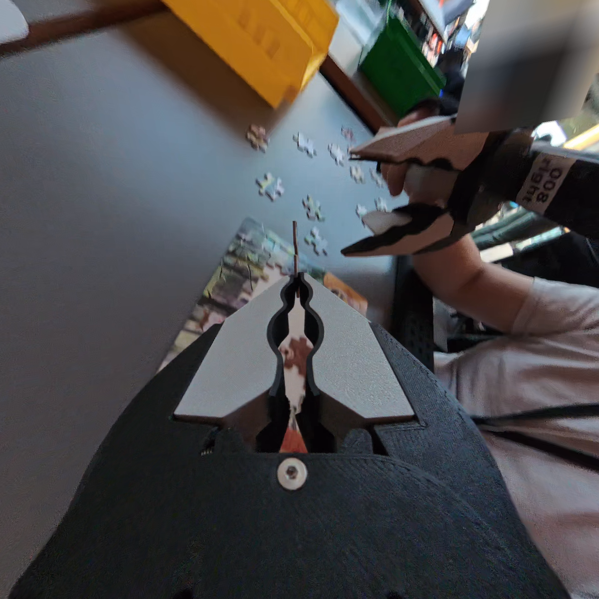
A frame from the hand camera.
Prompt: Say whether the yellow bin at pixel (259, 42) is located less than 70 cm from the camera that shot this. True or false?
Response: True.

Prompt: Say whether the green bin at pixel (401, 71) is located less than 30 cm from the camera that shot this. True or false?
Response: False.

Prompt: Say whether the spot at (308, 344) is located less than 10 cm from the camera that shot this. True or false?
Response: False.

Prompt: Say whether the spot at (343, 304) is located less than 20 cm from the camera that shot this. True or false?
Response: True.

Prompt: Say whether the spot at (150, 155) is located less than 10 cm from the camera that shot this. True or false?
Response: False.

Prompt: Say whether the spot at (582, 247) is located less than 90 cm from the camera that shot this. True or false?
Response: False.

